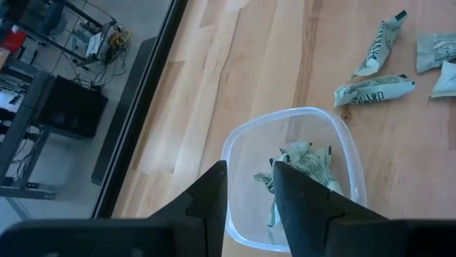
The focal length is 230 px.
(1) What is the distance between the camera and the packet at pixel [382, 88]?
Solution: About 0.17 m.
